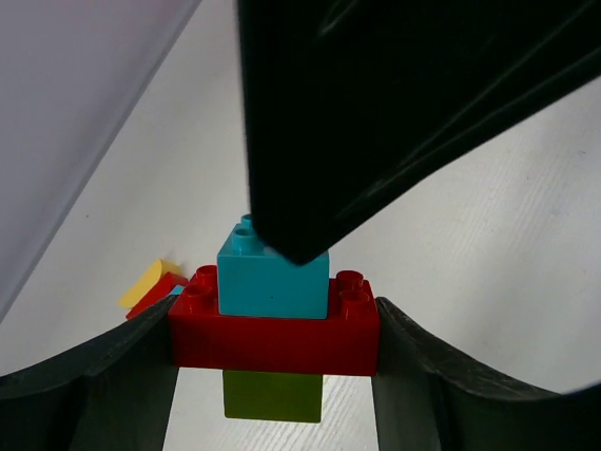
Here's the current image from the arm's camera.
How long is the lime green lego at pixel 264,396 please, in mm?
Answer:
31 mm
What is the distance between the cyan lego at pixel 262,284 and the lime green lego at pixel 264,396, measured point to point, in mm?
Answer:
38 mm
